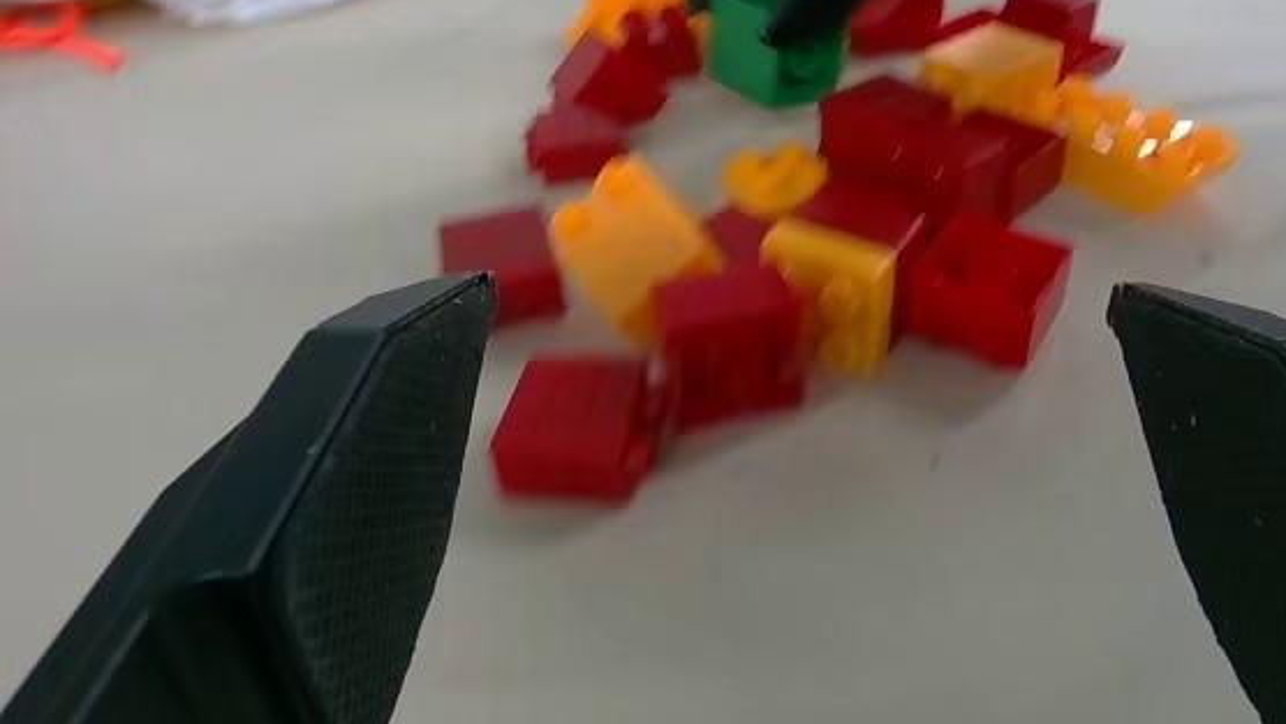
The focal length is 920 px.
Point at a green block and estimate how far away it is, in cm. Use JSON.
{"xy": [773, 77], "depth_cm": 33.5}
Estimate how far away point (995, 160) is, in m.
0.25
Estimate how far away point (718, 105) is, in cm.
35.4
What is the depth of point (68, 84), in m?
0.41
